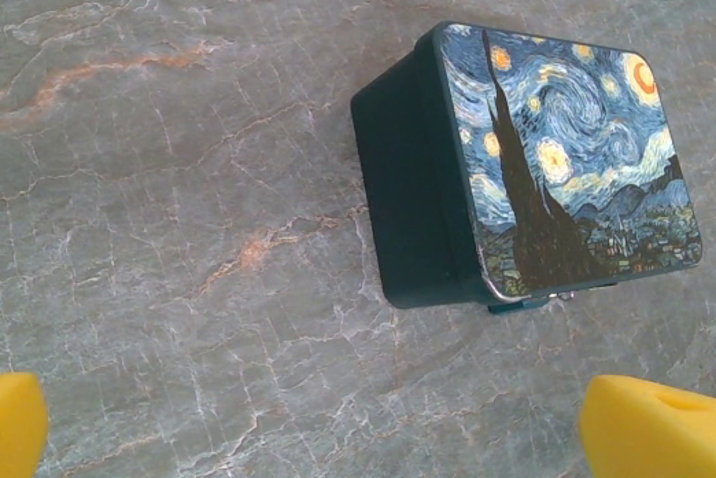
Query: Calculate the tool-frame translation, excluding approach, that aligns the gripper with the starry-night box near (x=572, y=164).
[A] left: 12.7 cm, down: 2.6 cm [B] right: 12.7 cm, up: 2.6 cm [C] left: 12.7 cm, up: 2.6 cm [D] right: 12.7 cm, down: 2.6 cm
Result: D
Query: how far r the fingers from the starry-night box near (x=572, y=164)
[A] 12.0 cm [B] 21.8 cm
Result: B
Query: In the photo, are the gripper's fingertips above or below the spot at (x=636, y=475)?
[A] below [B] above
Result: B
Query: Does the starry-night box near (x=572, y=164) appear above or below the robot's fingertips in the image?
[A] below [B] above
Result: B
